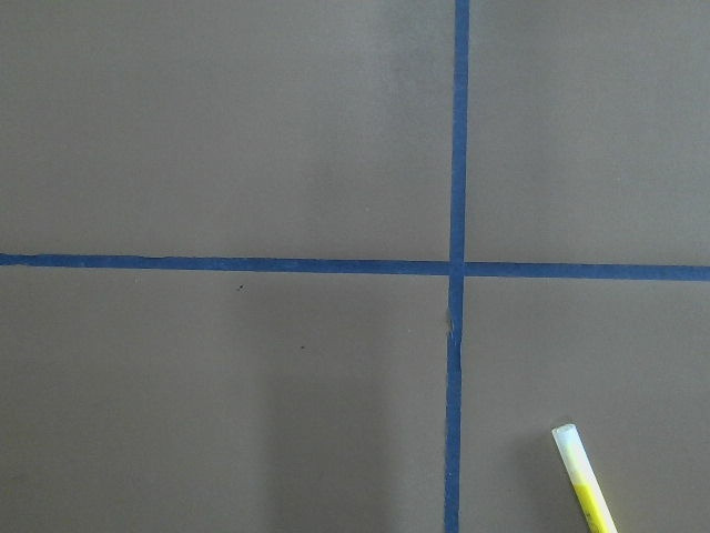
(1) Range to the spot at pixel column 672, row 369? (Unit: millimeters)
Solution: ~345 mm
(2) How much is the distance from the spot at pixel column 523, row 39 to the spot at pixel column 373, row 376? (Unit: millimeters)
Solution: ~266 mm
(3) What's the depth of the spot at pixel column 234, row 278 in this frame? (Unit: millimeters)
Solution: ~387 mm
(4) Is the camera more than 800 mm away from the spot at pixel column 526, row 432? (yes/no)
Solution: no
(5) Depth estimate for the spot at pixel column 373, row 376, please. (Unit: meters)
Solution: ~0.370 m
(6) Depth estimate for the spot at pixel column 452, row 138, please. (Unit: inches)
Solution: ~14.7 in
